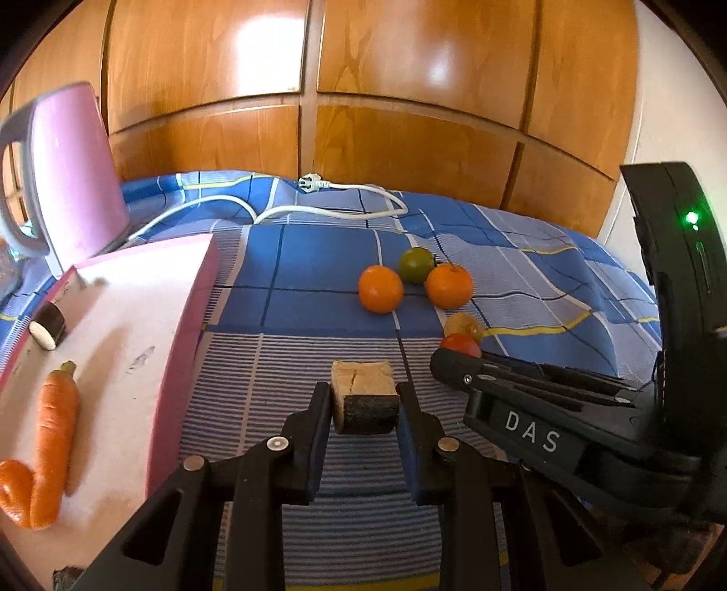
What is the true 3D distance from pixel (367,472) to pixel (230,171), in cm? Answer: 45.3 centimeters
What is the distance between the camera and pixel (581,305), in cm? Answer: 23.9 centimeters
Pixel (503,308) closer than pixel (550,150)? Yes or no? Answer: yes
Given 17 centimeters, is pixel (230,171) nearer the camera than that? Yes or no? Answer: no
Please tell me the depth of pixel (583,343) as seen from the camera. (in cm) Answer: 20.0 centimeters
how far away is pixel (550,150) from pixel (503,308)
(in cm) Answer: 45.2 centimeters
